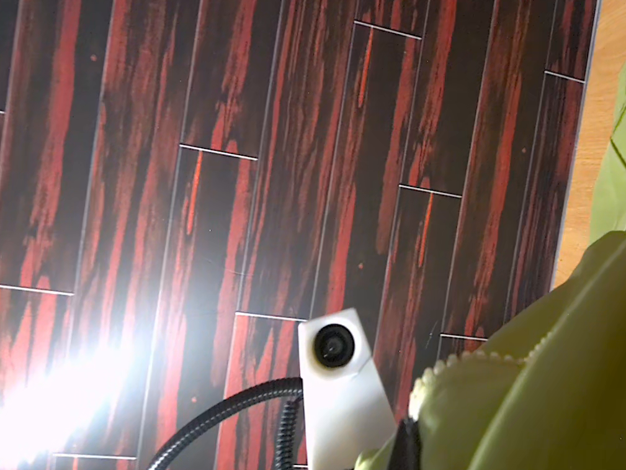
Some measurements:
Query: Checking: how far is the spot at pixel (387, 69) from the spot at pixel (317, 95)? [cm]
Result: ~11.9 centimeters
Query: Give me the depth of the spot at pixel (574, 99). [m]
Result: ~0.635 meters
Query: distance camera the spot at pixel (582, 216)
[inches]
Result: ~21.3 inches
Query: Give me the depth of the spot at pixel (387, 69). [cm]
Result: ~65.1 centimeters
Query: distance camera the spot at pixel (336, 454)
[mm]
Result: ~223 millimeters
